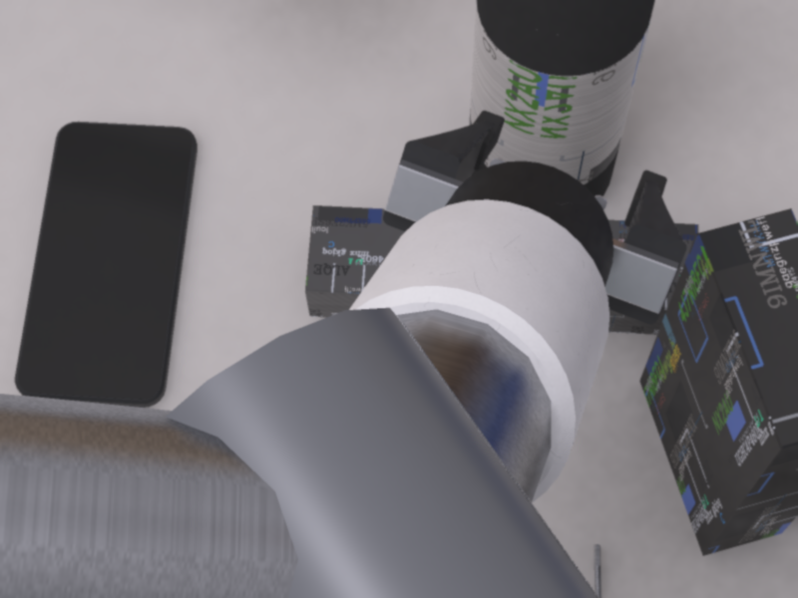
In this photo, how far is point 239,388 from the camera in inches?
12.04

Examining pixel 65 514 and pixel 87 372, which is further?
pixel 87 372

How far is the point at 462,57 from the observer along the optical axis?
83.4 centimetres

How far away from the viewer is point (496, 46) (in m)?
0.662

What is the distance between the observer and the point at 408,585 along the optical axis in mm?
290

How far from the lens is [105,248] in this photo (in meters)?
0.786

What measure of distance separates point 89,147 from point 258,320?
0.430ft

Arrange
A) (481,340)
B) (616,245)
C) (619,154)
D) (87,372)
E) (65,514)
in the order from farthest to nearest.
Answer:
(619,154)
(87,372)
(616,245)
(481,340)
(65,514)

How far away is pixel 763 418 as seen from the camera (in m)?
0.580

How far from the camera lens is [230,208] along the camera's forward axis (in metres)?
0.802

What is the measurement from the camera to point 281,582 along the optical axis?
0.294m

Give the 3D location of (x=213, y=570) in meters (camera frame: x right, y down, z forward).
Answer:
(-0.034, 0.051, 0.289)

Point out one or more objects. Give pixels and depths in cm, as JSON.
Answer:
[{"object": "phone", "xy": [108, 264], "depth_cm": 78.2}]

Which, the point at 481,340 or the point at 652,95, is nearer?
the point at 481,340

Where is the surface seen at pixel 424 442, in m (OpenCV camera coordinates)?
(0.005, 0.028, 0.307)

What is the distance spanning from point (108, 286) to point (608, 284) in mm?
352

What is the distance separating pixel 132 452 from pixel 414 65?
564 millimetres

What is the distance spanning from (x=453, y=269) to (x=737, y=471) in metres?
0.285
